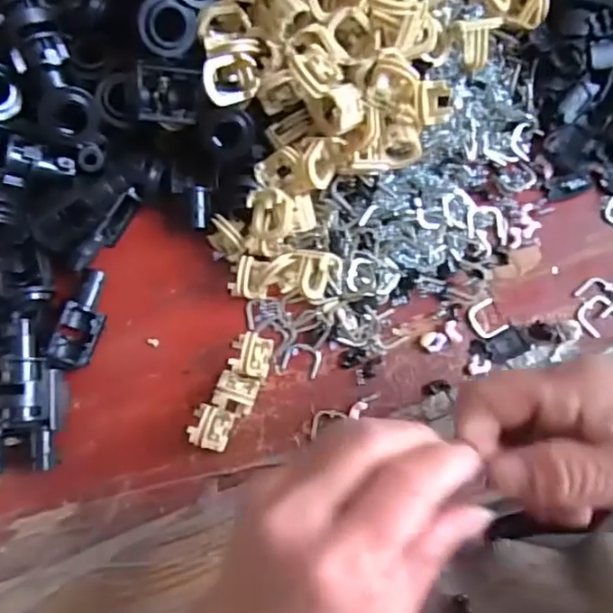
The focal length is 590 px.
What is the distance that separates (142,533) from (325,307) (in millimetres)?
146

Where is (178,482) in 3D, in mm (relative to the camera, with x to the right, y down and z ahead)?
(-68, 93, 308)

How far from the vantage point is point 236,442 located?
30.9 cm

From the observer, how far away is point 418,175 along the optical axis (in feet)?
1.021

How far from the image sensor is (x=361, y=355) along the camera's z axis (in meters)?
0.313

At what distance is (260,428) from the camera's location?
310mm

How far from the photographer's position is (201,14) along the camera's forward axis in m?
0.271

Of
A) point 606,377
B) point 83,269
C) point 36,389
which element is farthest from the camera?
point 83,269

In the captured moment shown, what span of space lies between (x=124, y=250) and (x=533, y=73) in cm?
24.1

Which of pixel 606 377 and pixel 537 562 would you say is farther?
pixel 537 562

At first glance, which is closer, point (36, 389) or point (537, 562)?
point (36, 389)

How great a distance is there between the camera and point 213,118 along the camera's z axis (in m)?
0.284

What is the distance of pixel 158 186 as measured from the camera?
12.15 inches

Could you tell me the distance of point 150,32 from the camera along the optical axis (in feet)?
0.846

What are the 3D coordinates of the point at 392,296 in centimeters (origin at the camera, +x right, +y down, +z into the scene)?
(4.6, -0.6, 31.8)

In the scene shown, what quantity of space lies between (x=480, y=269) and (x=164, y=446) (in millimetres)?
192

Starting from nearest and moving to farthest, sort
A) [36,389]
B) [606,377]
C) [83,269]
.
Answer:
[606,377] → [36,389] → [83,269]

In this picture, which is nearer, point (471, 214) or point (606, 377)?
point (606, 377)

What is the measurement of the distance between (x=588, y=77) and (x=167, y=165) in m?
0.223

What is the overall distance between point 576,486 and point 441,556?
0.050m

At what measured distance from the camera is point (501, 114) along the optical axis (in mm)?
318

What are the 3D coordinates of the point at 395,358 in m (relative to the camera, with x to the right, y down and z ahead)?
(0.047, 0.027, 0.316)

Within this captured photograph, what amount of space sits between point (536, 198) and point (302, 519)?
225mm
